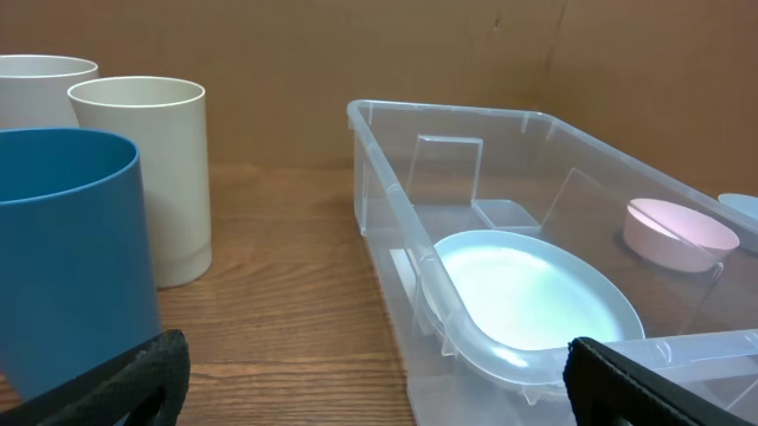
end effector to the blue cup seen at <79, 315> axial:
81 mm.
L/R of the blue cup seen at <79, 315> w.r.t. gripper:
Left.
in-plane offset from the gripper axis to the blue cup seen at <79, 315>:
Left: 153 mm, down: 60 mm.
